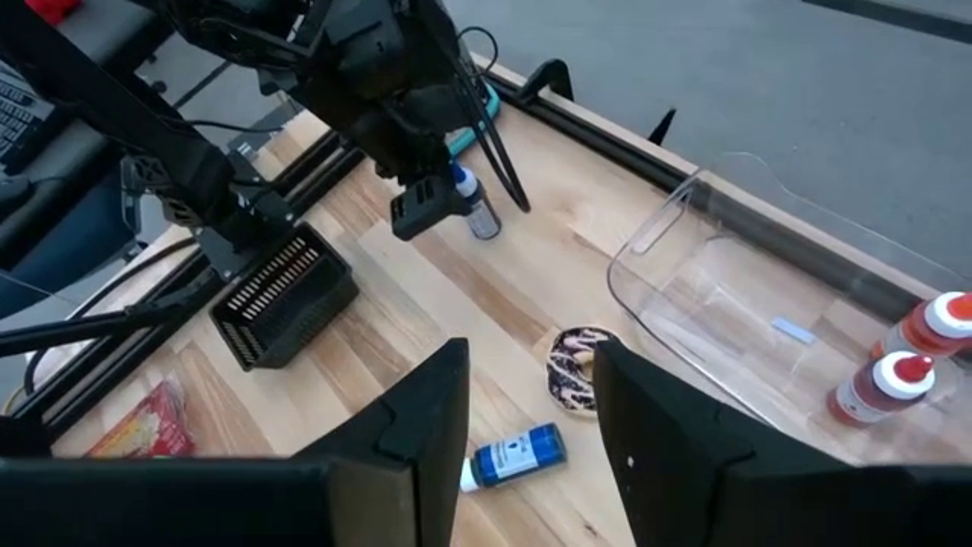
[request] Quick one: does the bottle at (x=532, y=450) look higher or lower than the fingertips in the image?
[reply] lower
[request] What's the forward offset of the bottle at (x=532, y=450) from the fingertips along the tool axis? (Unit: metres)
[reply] ~0.24 metres
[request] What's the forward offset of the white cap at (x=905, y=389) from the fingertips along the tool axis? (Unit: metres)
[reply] ~0.16 metres
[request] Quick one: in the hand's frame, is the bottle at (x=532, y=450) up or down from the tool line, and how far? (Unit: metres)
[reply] down: 0.23 metres
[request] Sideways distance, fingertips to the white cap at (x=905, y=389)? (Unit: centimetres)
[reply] right: 25 centimetres
